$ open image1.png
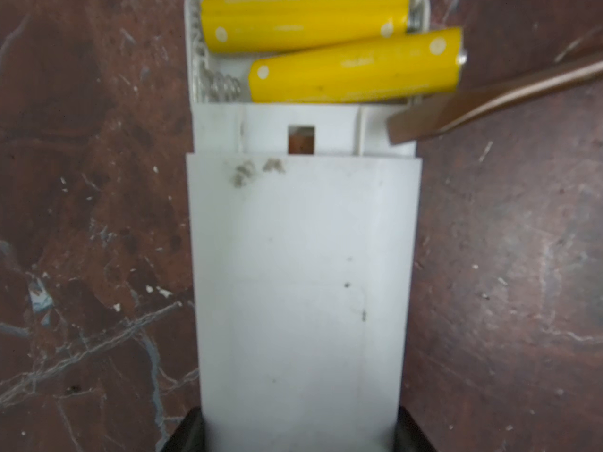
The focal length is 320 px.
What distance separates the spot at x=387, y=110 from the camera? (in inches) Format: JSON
{"answer_in": 2.7}

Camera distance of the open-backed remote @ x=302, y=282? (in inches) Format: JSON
{"answer_in": 2.9}

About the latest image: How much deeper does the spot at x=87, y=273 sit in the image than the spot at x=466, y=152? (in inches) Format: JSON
{"answer_in": 1.2}

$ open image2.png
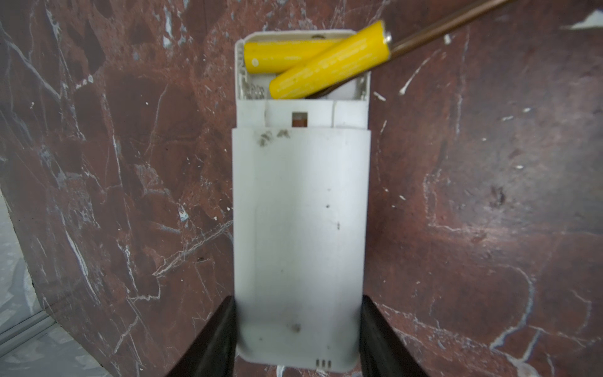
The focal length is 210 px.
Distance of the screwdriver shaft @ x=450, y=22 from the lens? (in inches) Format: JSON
{"answer_in": 2.6}

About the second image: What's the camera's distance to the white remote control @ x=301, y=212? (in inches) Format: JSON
{"answer_in": 3.0}

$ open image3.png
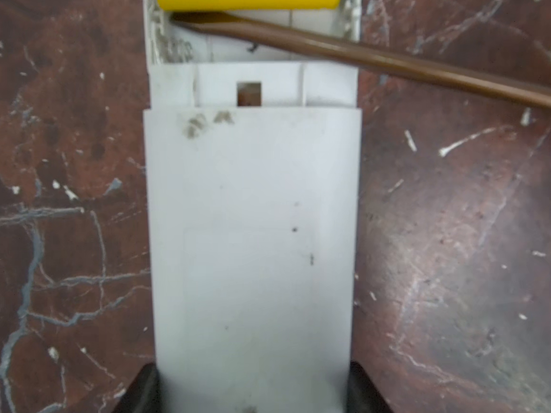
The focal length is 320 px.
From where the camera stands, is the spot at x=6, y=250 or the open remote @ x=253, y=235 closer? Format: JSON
{"answer": "open remote @ x=253, y=235"}

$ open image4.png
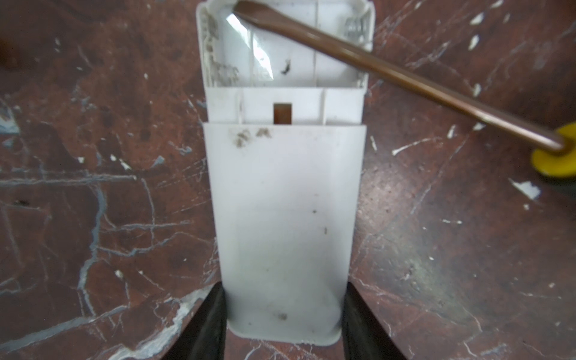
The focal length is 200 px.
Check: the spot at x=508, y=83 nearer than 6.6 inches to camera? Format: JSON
{"answer": true}

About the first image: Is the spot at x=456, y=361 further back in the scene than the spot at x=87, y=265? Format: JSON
{"answer": false}

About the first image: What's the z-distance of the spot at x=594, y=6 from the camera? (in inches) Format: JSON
{"answer_in": 2.8}

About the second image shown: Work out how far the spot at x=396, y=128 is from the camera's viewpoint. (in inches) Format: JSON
{"answer_in": 3.6}

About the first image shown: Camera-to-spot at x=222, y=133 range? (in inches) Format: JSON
{"answer_in": 2.9}

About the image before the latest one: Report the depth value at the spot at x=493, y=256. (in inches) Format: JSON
{"answer_in": 3.7}

